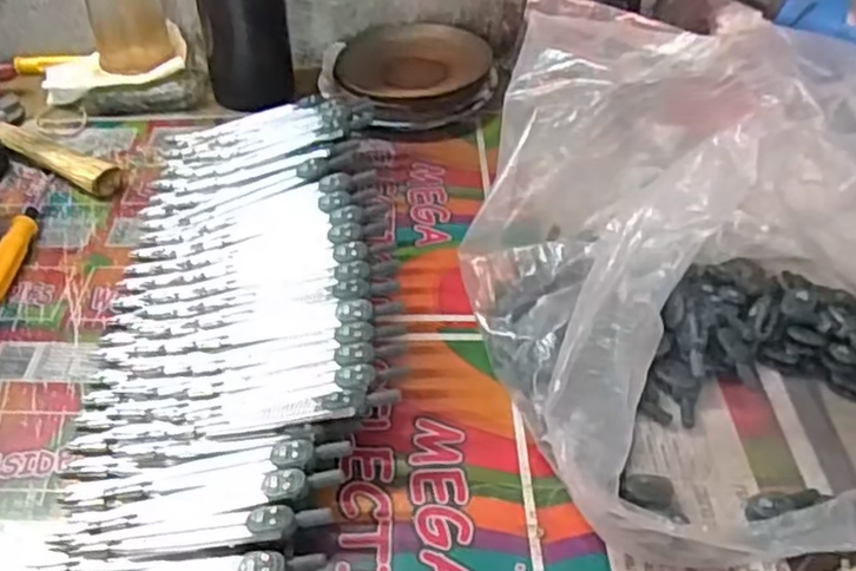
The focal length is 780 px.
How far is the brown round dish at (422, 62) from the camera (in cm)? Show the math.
Opposite edges: (333, 64), (493, 64)
Physical span ~ 11.9 cm
Span in pixels = 493 - 333 = 160 px
Distance from the camera = focal length * physical span / span in pixels = 780 * 11.9 / 160 = 58.0 cm
